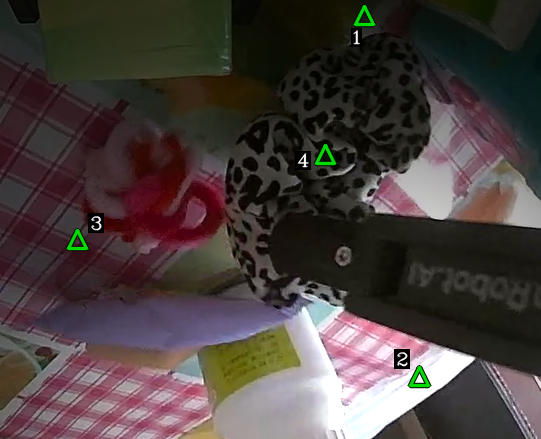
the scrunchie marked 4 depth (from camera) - 148 millimetres
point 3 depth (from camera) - 177 millimetres
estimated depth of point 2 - 398 millimetres
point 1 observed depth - 160 millimetres
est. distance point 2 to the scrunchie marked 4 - 323 millimetres
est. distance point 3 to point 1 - 141 millimetres
